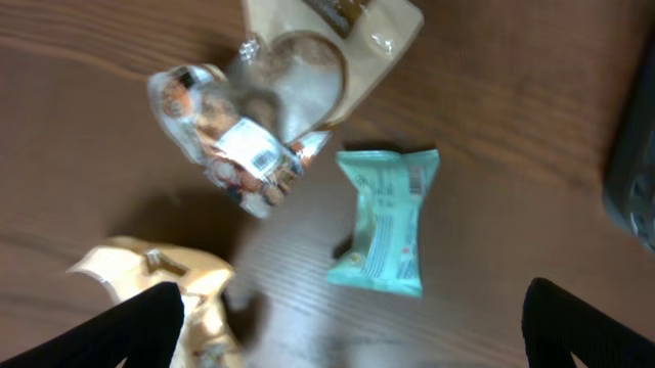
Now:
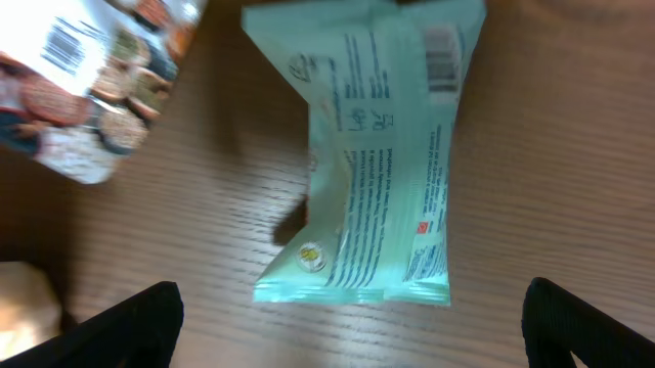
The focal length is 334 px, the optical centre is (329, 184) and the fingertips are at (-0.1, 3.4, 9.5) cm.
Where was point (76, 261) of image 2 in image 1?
[233, 257]
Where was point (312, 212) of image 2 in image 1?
[356, 240]
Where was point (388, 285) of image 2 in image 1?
[389, 279]
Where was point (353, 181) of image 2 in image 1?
[376, 227]
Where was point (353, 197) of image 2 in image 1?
[376, 234]
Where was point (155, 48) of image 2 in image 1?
[295, 162]
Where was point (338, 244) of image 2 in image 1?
[367, 253]
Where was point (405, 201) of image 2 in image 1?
[398, 238]
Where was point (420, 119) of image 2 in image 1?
[405, 204]
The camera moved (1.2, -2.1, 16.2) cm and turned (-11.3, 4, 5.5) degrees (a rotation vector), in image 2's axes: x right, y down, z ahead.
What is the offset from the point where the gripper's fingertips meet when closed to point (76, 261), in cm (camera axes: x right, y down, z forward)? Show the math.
In image 1: (233, 257)
Lens distortion: small
Corrected for the turn = (233, 257) rotated by (11.3, -4, -5.5) degrees = (214, 201)
Parallax in x = 214 − 76 = 138 px
Pixels from centre = 214 − 329 = -115 px
Depth = (focal length × move right − pixels from centre × move ahead) ÷ parallax = (334 × 1.2 − (-115) × 16.2) ÷ 138 = (400.8 − (-1863)) ÷ 138 = 2263.8 ÷ 138 = 16.4 cm
Right of the camera ≈ -12.7 cm
Down from the camera ≈ 3.8 cm
Offset = (right, down, depth) − fingertips = (-12.7, 3.8, 16.4) − (-0.1, 3.4, 9.5) = (-12.6, 0.4, 6.9) cm
Between the fingers? no
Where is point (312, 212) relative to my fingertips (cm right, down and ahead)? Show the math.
In image 1: (356, 240)
Lens distortion: small
Corrected for the turn = (356, 240) rotated by (11.3, -4, -5.5) degrees = (334, 172)
Parallax in y = 172 − 212 = -40 px
Pixels from centre = 172 − 184 = -12 px
Depth = (focal length × move down − pixels from centre × move ahead) ÷ parallax = (334 × (-2.1) − (-12) × 16.2) ÷ (-40) = (-701.4 − (-194.4)) ÷ (-40) = -507 ÷ (-40) = 12.7 cm
Right of the camera = (x − centre x) × depth ÷ focal length = (312 − 329) × 12.7 ÷ 334 = -0.6 cm
Down from the camera = (y − centre y) × depth ÷ focal length = (212 − 184) × 12.7 ÷ 334 = 1.1 cm
Offset = (right, down, depth) − fingertips = (-0.6, 1.1, 12.7) − (-0.1, 3.4, 9.5) = (-0.5, -2.3, 3.2) cm
Between the fingers? no
